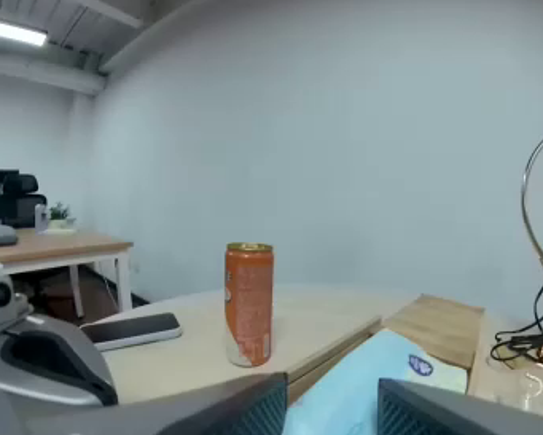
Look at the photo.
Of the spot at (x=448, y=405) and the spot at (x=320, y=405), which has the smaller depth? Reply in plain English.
Between the spot at (x=448, y=405) and the spot at (x=320, y=405), the lens is nearest to the spot at (x=448, y=405).
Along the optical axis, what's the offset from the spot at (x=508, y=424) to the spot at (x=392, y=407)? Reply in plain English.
Depth-wise, the spot at (x=392, y=407) exceeds the spot at (x=508, y=424) by 1.5 inches.
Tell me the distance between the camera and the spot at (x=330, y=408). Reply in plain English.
The spot at (x=330, y=408) sits 3.6 inches from the camera.
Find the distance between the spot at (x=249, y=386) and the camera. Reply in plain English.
The z-distance from the camera to the spot at (x=249, y=386) is 3.5 inches.
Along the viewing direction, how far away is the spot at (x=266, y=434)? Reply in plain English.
The spot at (x=266, y=434) appears at a camera distance of 3.2 inches.
